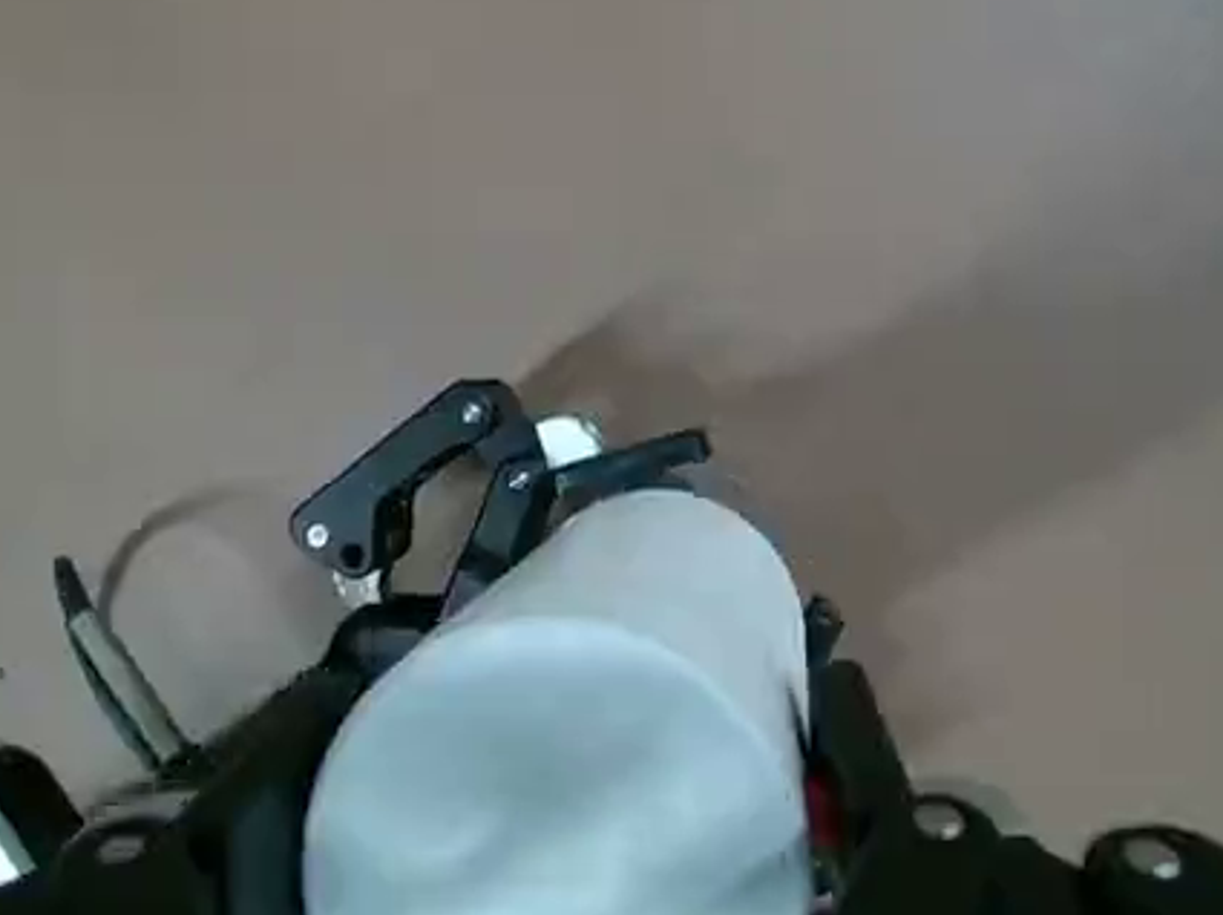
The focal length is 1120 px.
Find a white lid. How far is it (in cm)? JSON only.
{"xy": [562, 729], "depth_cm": 11.6}
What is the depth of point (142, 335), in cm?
32.6
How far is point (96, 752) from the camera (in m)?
0.331
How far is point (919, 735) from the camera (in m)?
0.293
